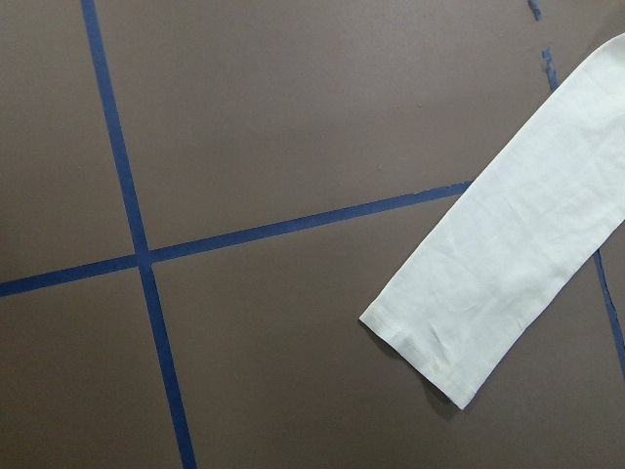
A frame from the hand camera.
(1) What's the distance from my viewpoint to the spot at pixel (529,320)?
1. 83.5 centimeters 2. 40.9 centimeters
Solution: 2. 40.9 centimeters
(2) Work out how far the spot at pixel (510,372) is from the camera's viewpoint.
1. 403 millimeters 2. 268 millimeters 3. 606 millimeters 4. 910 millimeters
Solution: 1. 403 millimeters
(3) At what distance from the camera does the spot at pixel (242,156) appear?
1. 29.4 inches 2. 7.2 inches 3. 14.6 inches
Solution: 3. 14.6 inches
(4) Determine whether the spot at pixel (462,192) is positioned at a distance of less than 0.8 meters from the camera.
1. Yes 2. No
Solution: 1. Yes
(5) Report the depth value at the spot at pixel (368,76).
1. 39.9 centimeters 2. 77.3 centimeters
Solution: 1. 39.9 centimeters
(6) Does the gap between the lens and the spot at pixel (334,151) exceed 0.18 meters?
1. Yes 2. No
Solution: 1. Yes
